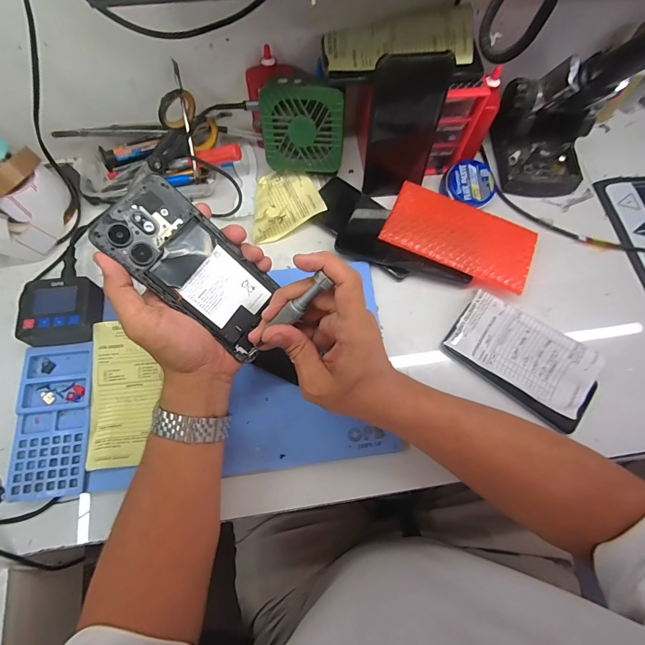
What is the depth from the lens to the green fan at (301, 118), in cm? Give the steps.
Edge pixels: (298, 74), (298, 173)
Physical size across the line of sight ≈ 12.1 cm
Size in pixels = 173 - 74 = 99 px
Focal length ≈ 370 px
Distance from the camera = focal length · physical size / size in pixels = 370 · 12.1 / 99 = 45.2 cm
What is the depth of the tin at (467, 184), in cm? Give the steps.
Edge pixels: (439, 187), (495, 187)
Physical size across the line of sight ≈ 7.3 cm
Size in pixels = 495 - 439 = 56 px
Distance from the camera = focal length · physical size / size in pixels = 370 · 7.3 / 56 = 48.2 cm
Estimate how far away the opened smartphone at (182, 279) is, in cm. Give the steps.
Edge pixels: (95, 221), (256, 351)
Physical size across the line of sight ≈ 17.6 cm
Size in pixels = √((256 - 95)² + (351 - 221)²) = 207 px
Distance from the camera = focal length · physical size / size in pixels = 370 · 17.6 / 207 = 31.5 cm
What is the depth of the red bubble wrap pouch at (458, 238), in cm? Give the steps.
Edge pixels: (391, 209), (530, 267)
Physical size across the line of sight ≈ 18.1 cm
Size in pixels = √((530 - 391)² + (267 - 209)²) = 151 px
Distance from the camera = focal length · physical size / size in pixels = 370 · 18.1 / 151 = 44.4 cm
